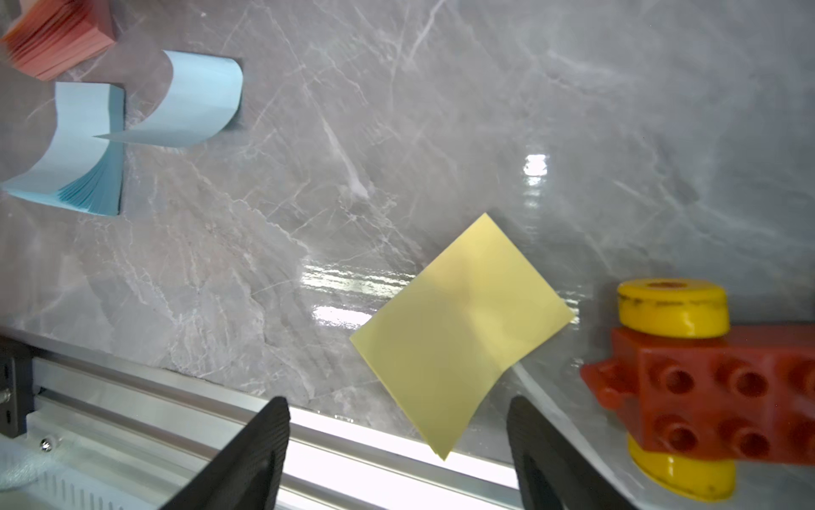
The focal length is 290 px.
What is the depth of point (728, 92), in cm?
10.1
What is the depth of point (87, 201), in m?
0.17
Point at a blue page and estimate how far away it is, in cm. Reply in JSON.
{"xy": [196, 109], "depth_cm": 16.2}
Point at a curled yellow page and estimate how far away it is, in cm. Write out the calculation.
Pixel: (479, 309)
Edge pixels: (395, 400), (535, 270)
Apparent size = sqrt((535 - 395)**2 + (400 - 270)**2) = 191 px
Real size ~ 7.2 cm
Depth = focal length * real size / apparent size = 290 * 7.2 / 191 = 10.9 cm
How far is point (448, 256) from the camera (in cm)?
12.4
